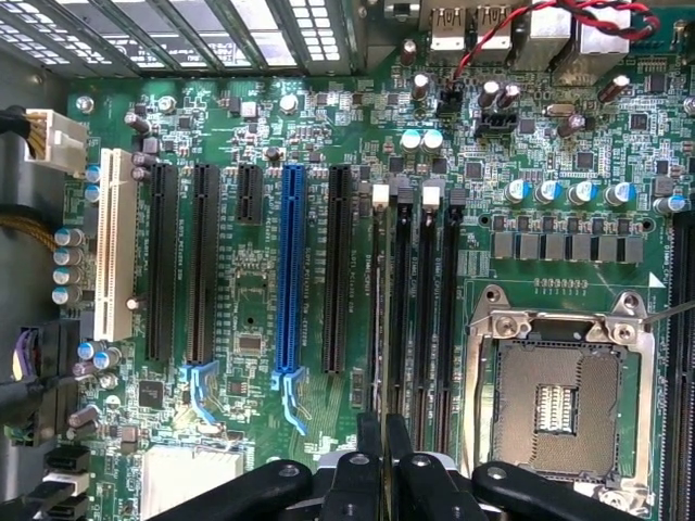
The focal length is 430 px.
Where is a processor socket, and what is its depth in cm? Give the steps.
Position in the image: (559, 408)
Edges: (464, 386), (653, 394)
Size in pixels = √((653 - 464)² + (394 - 386)²) = 189 px
Physical size ≈ 7.8 cm
Depth = focal length × physical size / size in pixels = 430 × 7.8 / 189 = 17.7 cm
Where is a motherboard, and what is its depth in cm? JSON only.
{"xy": [250, 292], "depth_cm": 19.7}
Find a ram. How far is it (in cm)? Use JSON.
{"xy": [379, 315], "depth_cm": 18.8}
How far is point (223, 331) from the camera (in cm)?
19.8
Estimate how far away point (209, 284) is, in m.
0.20
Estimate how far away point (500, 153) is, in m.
0.18
